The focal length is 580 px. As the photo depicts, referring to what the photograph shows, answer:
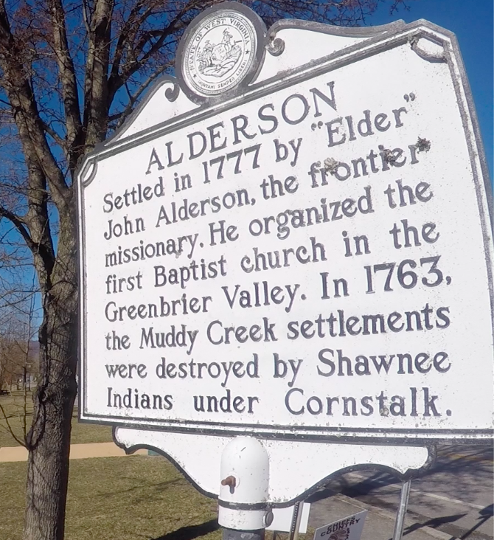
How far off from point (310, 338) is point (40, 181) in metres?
4.00

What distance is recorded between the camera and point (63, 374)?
13.5 feet

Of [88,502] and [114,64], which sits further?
[88,502]

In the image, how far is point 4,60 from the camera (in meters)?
4.60

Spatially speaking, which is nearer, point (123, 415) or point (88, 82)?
point (123, 415)

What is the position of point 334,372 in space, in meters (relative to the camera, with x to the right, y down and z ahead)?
(0.24, 0.28, 1.57)

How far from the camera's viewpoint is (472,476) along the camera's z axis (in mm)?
11844

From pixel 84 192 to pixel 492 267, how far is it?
5.22 feet

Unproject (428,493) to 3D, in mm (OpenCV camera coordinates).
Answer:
(3207, 3952, 10312)

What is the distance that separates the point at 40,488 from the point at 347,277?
3488mm

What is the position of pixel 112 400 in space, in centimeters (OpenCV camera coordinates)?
(-48, 47, 209)

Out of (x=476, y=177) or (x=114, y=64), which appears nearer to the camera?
(x=476, y=177)

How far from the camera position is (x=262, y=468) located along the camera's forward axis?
5.48 ft

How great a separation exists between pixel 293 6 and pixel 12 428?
17023mm

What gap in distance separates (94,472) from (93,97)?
351 inches

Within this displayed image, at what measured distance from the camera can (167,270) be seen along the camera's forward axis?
198cm

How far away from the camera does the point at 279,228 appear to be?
1740 mm

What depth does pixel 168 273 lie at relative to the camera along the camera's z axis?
198 cm

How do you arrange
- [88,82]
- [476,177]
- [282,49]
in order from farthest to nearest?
[88,82]
[282,49]
[476,177]

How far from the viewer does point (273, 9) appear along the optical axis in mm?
4840

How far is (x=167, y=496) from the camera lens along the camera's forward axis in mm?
9031

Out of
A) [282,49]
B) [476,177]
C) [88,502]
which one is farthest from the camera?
[88,502]

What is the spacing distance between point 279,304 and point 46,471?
10.5 feet
